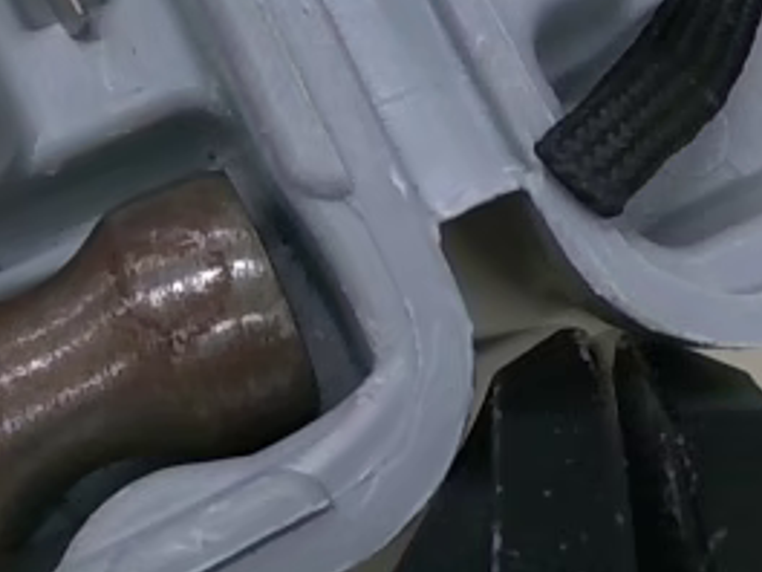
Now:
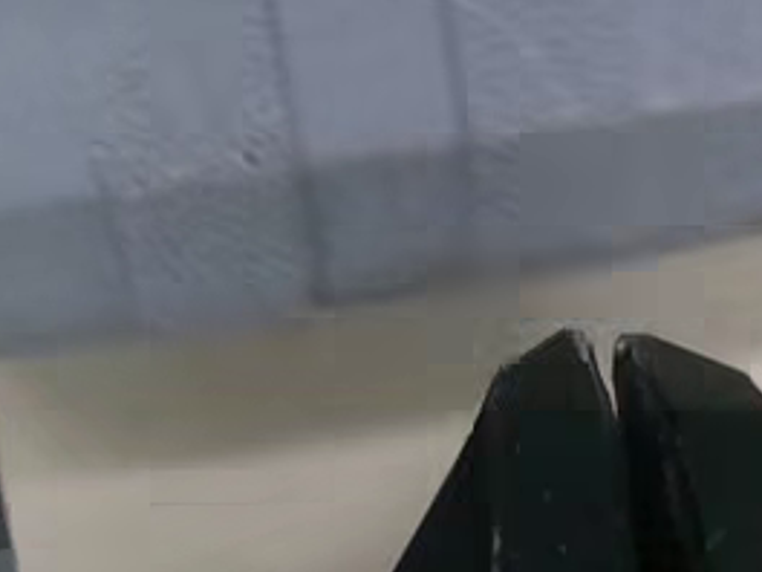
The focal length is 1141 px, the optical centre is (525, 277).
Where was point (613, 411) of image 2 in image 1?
on the gripper
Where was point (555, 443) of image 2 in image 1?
on the gripper
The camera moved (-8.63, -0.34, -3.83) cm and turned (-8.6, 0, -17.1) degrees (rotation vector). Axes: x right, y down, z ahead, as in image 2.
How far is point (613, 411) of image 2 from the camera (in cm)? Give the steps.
In image 1: it moves with the camera, so can't triangulate
Estimated depth ≈ 7.7 cm
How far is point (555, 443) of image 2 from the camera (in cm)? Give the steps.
In image 1: it moves with the camera, so can't triangulate
Estimated depth ≈ 7.3 cm
